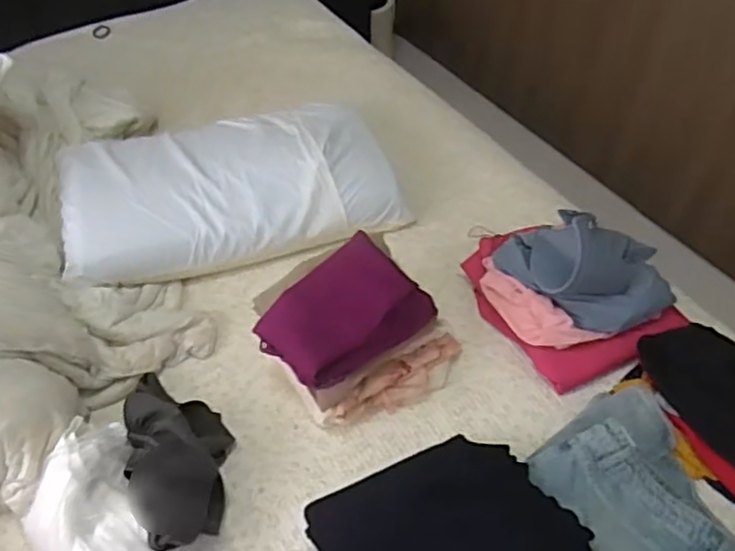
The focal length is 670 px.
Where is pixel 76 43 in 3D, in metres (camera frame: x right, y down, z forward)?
(-0.789, -0.631, 1.807)

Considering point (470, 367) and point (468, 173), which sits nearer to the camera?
point (470, 367)

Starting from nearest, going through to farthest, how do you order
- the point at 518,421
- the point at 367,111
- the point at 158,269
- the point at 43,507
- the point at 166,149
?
the point at 43,507
the point at 518,421
the point at 158,269
the point at 166,149
the point at 367,111

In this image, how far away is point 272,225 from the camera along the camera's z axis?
1.268 metres

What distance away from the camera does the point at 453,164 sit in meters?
1.464

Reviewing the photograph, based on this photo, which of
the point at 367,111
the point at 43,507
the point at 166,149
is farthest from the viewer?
the point at 367,111

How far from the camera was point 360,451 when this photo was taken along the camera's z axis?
1044mm

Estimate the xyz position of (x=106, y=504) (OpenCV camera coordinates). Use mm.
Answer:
(-364, 320, 930)

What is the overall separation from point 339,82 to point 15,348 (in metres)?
1.115

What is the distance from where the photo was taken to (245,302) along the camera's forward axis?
4.126 feet

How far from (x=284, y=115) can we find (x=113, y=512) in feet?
2.999

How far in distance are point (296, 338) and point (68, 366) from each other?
1.214 ft

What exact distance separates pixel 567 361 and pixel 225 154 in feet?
2.547

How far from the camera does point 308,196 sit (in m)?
1.290

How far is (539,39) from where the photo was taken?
2.184m

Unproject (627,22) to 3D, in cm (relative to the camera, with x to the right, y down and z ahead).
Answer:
(75.7, -73.7, 194.1)

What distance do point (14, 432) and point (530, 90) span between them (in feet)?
6.337

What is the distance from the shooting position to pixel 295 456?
1.034 metres

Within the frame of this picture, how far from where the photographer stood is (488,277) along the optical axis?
3.908ft

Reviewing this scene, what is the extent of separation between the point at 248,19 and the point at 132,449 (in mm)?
1391

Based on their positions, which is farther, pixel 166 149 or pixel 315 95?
pixel 315 95

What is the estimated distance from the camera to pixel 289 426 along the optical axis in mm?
1070

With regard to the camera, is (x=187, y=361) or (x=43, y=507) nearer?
(x=43, y=507)
